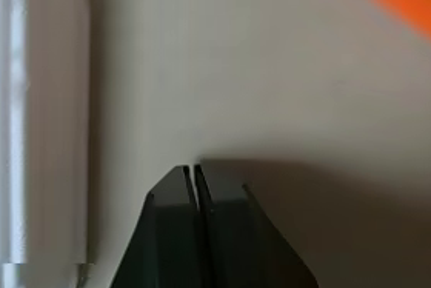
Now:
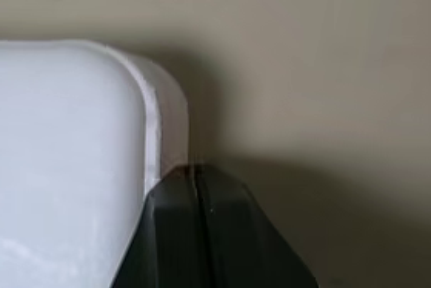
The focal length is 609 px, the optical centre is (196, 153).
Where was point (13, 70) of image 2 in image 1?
out of view
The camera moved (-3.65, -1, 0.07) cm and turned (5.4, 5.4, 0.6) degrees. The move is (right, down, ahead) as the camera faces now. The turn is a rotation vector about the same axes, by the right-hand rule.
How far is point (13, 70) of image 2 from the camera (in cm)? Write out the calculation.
Match in image 1: out of view, so can't triangulate
Depth by eye ≈ 12.9 cm
